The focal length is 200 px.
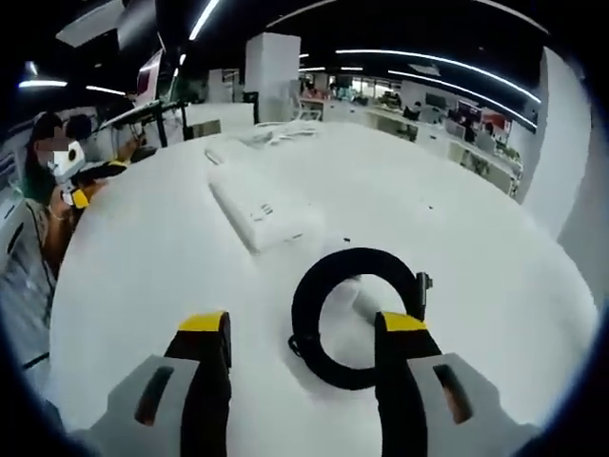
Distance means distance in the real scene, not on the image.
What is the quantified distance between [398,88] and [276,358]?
5741mm

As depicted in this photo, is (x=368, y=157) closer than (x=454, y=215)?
No

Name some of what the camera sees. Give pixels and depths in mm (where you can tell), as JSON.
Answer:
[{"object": "black coiled cable", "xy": [351, 316]}, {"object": "white charger", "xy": [365, 302], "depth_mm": 168}]

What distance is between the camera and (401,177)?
399 mm

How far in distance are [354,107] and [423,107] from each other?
276.1 centimetres

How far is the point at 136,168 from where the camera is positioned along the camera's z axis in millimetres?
419

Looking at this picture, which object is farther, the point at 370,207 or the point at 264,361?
the point at 370,207

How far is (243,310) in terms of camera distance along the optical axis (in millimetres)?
157

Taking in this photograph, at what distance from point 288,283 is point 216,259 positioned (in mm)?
83

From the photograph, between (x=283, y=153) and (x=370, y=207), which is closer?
(x=370, y=207)

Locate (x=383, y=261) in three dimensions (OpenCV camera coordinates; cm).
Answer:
(5.7, 2.3, 13.4)

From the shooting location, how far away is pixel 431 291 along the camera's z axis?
0.573ft

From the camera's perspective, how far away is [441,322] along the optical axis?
0.478 feet

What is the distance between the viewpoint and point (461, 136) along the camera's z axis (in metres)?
2.600

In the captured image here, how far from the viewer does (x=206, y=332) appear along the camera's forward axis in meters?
0.081

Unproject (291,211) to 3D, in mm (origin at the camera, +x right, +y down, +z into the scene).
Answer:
(-12, -18, 217)

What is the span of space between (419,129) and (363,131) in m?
1.530

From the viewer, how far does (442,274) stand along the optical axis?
192mm
